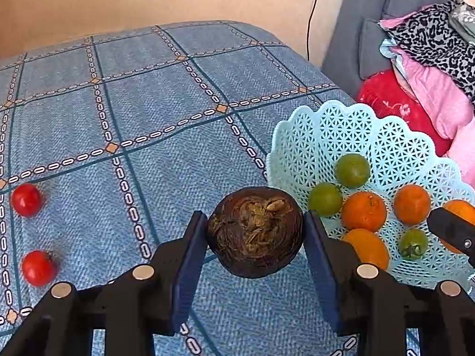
**Question:** Set the gripper width for the dark brown fruit: how wide is it? Answer in a sentence.
**Answer:** I'd say 39 mm.

**Question:** Which is closer to the camera if you compare the blue checked cloth and the dark brown fruit? Answer in a sentence.
**Answer:** That's the dark brown fruit.

**Question:** Need depth of the pale blue basket from the camera. Tell me briefly.
**Answer:** 263 mm or so.

